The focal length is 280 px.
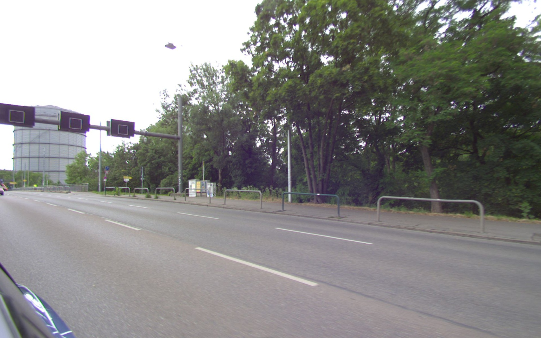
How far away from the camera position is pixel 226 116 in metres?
23.8

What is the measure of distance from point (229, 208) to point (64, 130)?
533 inches

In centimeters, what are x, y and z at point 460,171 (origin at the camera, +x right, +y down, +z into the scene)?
(967, 18, 1399)

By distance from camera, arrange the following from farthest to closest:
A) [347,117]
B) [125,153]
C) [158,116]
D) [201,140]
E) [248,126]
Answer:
[125,153] > [248,126] > [201,140] > [158,116] > [347,117]

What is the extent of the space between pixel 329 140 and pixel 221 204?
7.62 meters

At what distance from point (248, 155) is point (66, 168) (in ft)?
143

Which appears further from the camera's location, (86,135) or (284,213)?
(86,135)

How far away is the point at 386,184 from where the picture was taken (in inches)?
679

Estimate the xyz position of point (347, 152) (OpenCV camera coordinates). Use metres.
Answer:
(6.32, -1.19, 21.93)

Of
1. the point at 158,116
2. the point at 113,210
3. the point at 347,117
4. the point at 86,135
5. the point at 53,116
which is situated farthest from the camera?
the point at 158,116

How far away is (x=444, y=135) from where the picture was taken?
14924 millimetres

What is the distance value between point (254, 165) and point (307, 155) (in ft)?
61.3

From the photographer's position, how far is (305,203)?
17447 mm

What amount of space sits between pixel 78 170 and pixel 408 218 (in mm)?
64834

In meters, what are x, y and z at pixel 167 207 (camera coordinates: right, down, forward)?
(-5.75, 2.25, 16.38)

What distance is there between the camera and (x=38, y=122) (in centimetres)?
1889

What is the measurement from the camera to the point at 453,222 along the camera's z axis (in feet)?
31.0

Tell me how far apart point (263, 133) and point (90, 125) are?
1733 centimetres

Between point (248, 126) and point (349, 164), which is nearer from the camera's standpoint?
point (349, 164)

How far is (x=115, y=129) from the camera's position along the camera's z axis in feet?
72.0

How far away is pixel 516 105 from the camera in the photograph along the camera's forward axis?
16.0 meters

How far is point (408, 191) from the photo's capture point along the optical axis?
27227 millimetres
